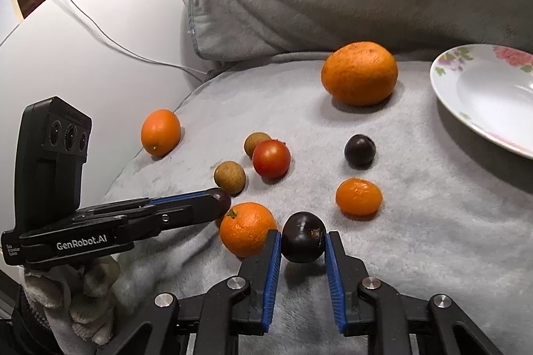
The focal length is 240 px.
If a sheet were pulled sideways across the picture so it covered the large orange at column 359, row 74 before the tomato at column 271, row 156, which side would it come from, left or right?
right
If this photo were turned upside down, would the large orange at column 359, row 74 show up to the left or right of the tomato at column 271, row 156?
left
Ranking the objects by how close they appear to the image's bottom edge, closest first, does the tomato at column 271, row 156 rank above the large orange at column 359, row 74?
yes
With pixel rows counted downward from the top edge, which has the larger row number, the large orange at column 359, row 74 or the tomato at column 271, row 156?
the tomato
